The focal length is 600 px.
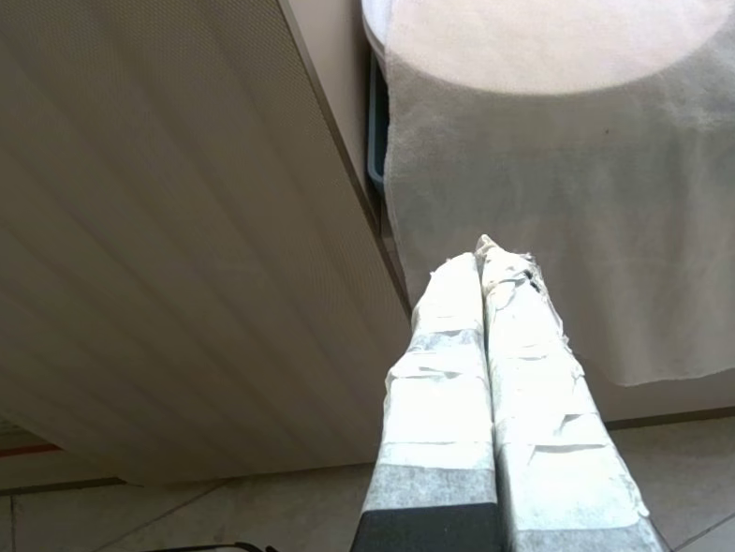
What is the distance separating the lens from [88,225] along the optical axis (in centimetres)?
35.8

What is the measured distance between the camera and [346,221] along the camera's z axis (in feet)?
1.161

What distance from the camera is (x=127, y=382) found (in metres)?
0.523

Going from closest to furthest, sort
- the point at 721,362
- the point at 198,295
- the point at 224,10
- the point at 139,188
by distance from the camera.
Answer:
the point at 224,10, the point at 139,188, the point at 198,295, the point at 721,362

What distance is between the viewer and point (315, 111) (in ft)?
0.962

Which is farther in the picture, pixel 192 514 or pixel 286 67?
pixel 192 514

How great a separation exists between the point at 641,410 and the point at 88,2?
1.947 ft

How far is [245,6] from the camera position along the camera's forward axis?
0.252m

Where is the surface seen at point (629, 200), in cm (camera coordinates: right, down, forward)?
(15.7, -4.5, 34.5)

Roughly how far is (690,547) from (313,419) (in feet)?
1.317

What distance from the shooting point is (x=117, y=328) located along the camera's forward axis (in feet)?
1.476

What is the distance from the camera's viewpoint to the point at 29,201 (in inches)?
13.49

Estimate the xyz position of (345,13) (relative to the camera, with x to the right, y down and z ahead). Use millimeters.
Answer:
(-12, -157, 369)

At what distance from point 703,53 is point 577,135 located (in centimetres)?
8.2

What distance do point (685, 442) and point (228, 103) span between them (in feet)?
1.950

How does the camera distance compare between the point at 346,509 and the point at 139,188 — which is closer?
the point at 139,188

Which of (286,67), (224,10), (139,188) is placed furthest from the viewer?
(139,188)

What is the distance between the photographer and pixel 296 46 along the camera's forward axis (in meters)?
0.266

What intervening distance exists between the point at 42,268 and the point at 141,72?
176 millimetres

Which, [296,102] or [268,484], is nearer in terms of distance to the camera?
[296,102]

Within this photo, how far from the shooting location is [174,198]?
0.340 metres

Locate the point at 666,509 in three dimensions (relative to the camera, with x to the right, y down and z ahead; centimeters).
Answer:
(31.4, 24.6, 58.7)

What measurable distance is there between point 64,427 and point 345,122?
453 mm
